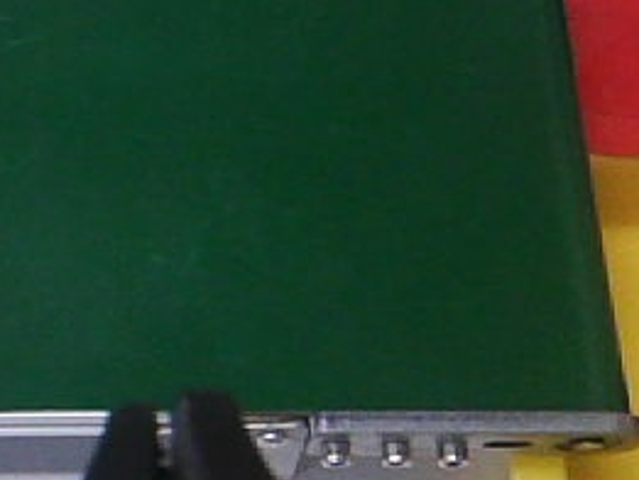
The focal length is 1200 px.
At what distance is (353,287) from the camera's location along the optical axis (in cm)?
30.9

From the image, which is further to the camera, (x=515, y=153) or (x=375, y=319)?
(x=515, y=153)

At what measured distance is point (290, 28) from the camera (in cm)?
33.4

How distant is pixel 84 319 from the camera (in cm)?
29.8

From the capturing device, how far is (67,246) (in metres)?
0.305

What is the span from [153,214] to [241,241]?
2.4cm

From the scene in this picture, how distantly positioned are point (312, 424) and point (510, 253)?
0.222 feet

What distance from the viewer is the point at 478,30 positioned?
34.0 cm

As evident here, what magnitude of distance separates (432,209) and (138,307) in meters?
0.080

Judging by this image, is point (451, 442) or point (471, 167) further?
point (471, 167)

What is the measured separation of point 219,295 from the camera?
0.999 ft

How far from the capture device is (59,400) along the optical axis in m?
0.290

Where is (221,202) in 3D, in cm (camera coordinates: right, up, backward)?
(-2.5, 1.0, -31.4)

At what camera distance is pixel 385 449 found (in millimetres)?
306

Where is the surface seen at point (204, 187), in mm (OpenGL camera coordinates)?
(-30, 14, -315)

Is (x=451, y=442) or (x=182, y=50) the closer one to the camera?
(x=451, y=442)

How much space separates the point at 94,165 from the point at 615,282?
6.71 inches

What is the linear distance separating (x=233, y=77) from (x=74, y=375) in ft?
0.304

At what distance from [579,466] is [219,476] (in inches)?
11.31

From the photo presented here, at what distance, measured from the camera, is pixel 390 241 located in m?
0.314

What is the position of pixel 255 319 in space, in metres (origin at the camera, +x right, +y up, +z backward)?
(-0.016, -0.020, -0.303)
